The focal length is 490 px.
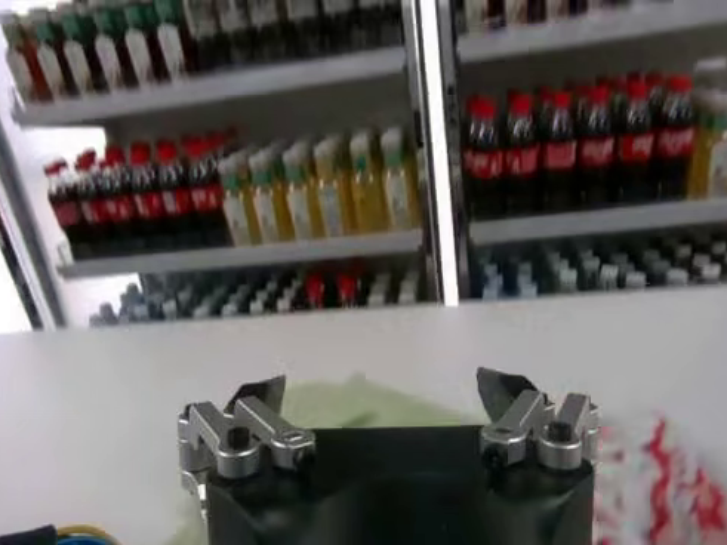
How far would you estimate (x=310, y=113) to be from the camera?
100.7 centimetres

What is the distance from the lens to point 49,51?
91.5cm

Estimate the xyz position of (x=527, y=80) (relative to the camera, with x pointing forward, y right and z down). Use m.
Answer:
(0.913, 0.308, -0.358)

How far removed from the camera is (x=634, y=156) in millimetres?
753

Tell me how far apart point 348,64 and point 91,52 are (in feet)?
1.693

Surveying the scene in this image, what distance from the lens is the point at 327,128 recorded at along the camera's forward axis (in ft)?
3.310

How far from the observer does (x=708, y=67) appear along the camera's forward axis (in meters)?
0.866

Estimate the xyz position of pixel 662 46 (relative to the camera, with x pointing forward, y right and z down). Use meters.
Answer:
(0.870, 0.537, -0.405)

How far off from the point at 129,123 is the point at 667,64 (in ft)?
3.512

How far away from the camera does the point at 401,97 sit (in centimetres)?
96.6

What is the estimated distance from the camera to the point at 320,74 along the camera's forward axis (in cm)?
79.0

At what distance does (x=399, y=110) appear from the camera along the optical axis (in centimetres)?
97.6

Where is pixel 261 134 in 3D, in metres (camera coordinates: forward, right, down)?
(1.033, -0.214, -0.290)

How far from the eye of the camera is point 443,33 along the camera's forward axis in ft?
2.539
